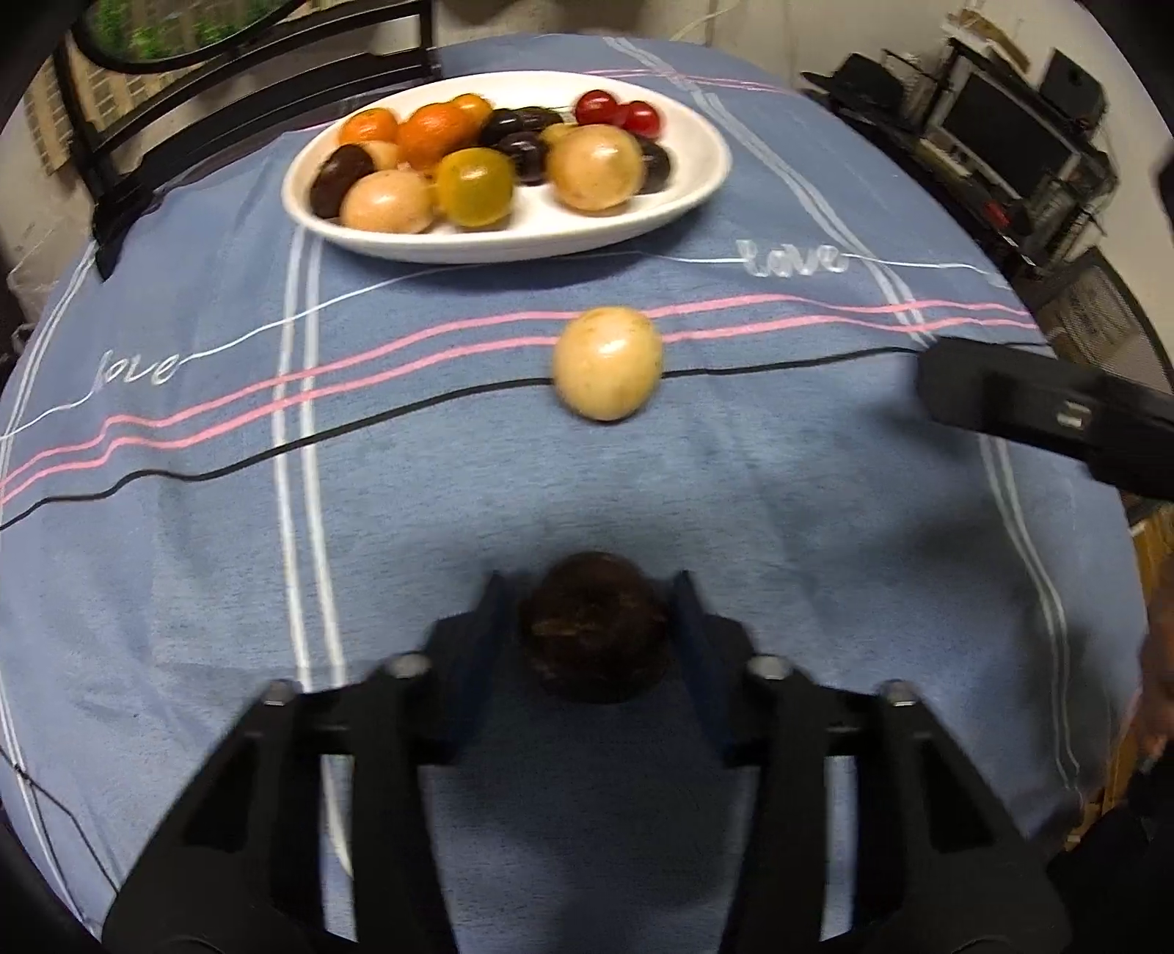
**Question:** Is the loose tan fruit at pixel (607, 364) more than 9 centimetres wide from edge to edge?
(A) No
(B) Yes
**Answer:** (A) No

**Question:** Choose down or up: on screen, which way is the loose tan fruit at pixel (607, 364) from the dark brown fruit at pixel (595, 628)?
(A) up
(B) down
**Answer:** (A) up

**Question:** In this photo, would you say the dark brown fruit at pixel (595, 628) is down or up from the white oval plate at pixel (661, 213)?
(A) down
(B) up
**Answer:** (A) down

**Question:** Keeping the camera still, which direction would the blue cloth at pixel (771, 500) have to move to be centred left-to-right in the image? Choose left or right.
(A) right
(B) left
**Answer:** (B) left

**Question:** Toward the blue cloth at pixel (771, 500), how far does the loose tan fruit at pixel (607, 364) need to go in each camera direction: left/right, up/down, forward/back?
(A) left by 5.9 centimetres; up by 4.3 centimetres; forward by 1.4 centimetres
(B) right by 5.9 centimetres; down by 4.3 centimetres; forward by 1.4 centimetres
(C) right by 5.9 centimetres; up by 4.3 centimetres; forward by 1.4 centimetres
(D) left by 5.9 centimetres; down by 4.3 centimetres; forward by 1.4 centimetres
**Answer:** (B) right by 5.9 centimetres; down by 4.3 centimetres; forward by 1.4 centimetres

